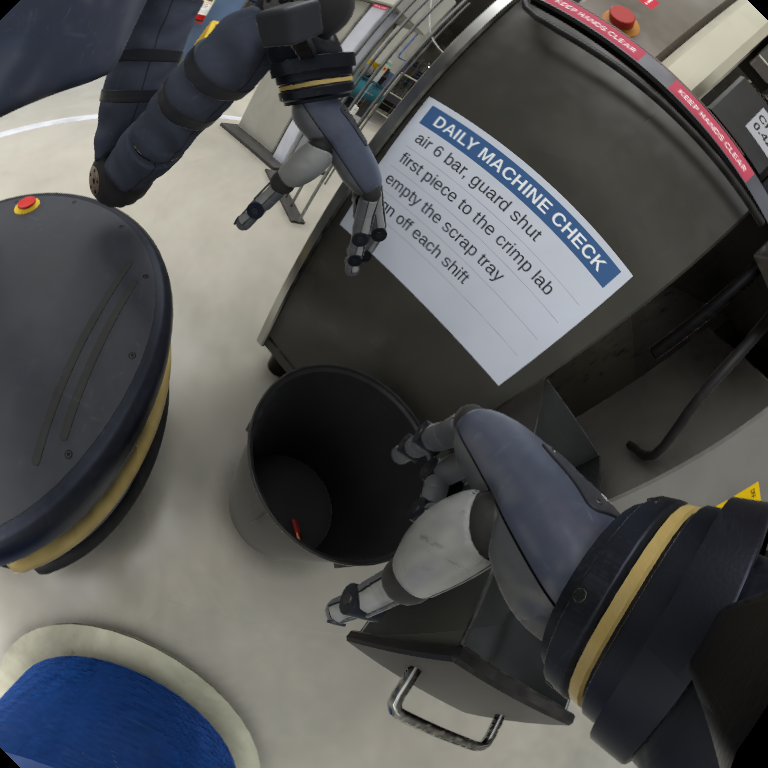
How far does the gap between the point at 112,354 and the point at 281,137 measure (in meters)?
1.510

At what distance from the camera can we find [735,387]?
0.820 ft

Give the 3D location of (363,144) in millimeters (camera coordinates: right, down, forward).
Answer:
(-16, -190, 203)

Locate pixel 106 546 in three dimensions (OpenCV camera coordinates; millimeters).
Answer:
(-412, 242, 301)

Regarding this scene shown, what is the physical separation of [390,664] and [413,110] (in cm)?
54.8

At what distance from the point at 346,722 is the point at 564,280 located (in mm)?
745

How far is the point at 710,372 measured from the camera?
31.8 cm

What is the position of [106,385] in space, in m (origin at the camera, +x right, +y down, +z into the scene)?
(-0.261, 0.001, 0.220)

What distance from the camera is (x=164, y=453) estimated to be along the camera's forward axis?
17.23 inches

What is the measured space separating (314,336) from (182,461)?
31.2cm

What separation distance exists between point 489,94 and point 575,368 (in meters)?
0.872

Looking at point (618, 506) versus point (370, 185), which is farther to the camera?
point (618, 506)

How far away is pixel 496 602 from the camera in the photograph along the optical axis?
291 mm

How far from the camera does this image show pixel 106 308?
24.9cm

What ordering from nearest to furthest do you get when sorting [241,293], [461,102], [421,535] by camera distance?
[421,535], [461,102], [241,293]

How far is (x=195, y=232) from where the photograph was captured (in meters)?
0.722

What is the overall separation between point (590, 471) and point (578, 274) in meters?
0.299

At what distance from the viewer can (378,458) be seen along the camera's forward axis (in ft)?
1.579

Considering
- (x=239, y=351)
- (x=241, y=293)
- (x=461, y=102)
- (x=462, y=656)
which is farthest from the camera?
(x=241, y=293)

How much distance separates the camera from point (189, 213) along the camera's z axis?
743 millimetres

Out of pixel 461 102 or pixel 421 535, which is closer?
pixel 421 535

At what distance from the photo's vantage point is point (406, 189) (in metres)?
0.330

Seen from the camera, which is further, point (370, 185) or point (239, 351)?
point (239, 351)
